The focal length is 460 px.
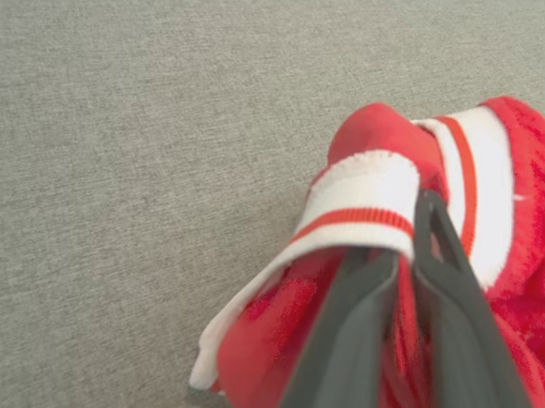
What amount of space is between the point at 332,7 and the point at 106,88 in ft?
0.398

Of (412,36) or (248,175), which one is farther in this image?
(412,36)

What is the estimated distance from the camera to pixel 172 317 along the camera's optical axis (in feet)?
0.553

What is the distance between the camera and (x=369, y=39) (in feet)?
0.797

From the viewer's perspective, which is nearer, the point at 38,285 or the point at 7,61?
the point at 38,285

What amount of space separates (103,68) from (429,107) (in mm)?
152

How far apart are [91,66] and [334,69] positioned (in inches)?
4.09

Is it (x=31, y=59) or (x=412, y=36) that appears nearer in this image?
(x=31, y=59)

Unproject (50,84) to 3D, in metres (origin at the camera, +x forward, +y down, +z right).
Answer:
(0.199, -0.046, -0.083)

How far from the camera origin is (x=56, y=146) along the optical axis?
0.617 ft

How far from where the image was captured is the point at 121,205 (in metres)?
0.182

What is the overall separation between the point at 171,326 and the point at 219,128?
0.081 metres

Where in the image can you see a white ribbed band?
[358,208]

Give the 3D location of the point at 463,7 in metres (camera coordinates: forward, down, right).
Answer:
(0.282, -0.132, 0.125)

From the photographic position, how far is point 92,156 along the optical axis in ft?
0.618

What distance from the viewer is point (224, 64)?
216 mm

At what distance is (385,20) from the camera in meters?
0.255

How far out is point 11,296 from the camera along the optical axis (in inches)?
6.49
